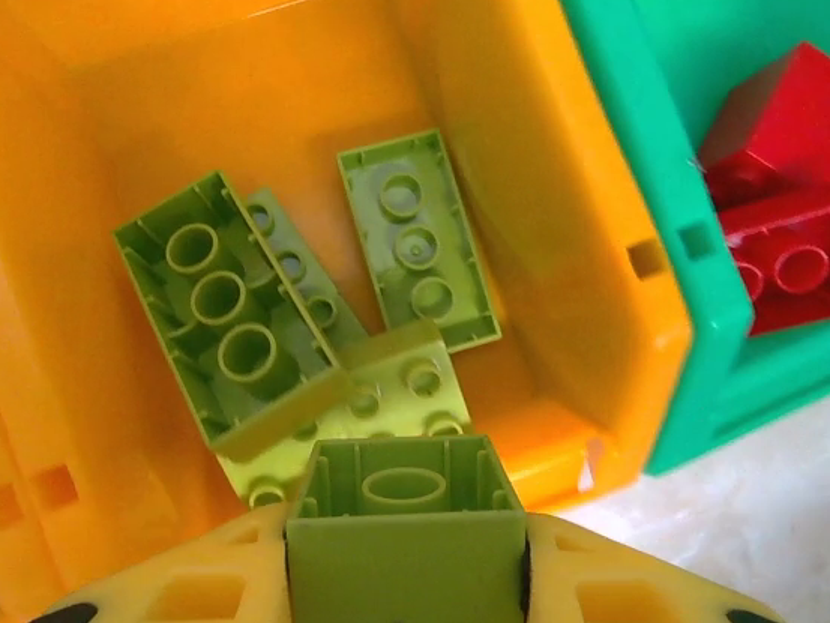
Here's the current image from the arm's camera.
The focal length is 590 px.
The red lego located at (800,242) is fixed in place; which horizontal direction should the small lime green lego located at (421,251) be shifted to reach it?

right

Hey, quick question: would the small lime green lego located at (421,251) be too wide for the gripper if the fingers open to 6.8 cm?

No

